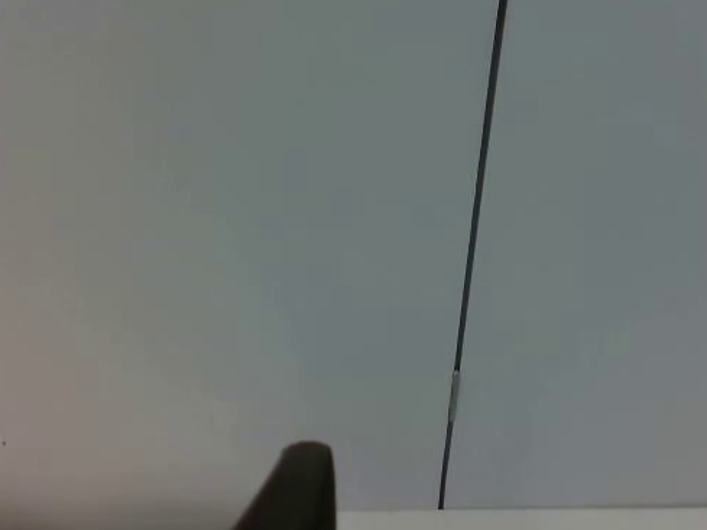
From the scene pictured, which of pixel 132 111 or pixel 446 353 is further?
pixel 446 353

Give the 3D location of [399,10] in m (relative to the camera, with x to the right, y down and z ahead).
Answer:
(0.020, -0.111, 0.385)

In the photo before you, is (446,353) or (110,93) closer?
(110,93)

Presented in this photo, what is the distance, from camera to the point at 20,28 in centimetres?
39.1

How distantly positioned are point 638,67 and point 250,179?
192 mm

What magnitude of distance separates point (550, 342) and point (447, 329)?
0.208 feet

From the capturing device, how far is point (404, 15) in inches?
15.20

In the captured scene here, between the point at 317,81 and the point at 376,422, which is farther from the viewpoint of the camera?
the point at 376,422

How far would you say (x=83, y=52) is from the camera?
39.9cm

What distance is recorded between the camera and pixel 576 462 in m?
0.599

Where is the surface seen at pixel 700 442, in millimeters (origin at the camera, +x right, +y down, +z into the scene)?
(232, 119, 588)

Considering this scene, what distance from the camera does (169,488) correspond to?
23.80 inches

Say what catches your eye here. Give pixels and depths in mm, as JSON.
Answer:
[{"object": "grey partition wall", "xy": [201, 181], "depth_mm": 442}]

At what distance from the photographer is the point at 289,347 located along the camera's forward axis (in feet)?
1.697

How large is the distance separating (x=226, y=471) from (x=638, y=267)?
0.983ft

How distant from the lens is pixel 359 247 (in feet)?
1.538

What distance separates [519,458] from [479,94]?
0.933ft

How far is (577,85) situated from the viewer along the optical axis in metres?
0.410
